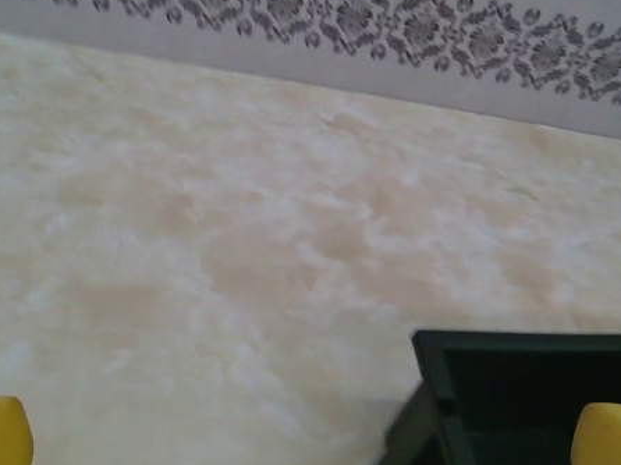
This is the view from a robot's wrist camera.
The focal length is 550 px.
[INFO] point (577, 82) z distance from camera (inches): 20.1
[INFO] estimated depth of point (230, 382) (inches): 11.0
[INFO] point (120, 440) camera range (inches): 9.7
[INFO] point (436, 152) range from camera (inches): 18.4
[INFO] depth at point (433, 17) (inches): 18.3
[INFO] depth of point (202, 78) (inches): 18.8
